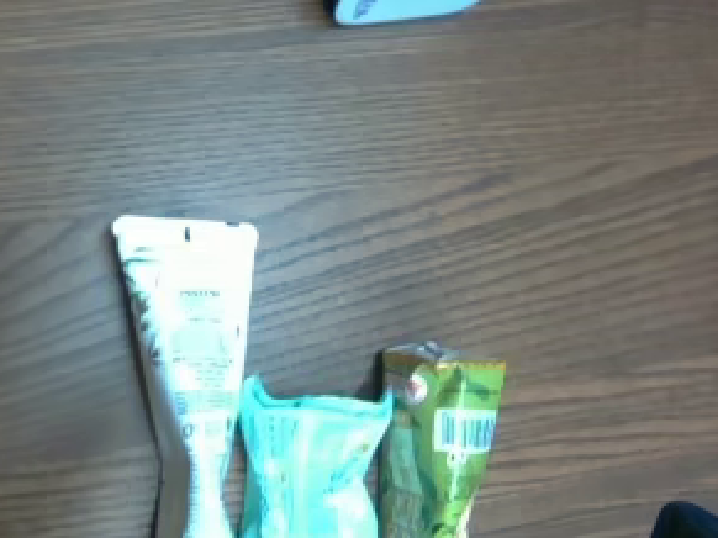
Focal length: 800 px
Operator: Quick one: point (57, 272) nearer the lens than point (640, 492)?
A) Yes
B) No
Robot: A
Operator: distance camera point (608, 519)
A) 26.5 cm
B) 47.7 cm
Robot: B
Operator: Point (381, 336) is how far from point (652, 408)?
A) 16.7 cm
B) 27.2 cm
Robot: A
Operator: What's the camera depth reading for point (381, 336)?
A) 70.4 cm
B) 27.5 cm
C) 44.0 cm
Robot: C
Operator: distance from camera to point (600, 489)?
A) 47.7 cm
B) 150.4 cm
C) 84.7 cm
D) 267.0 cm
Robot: A
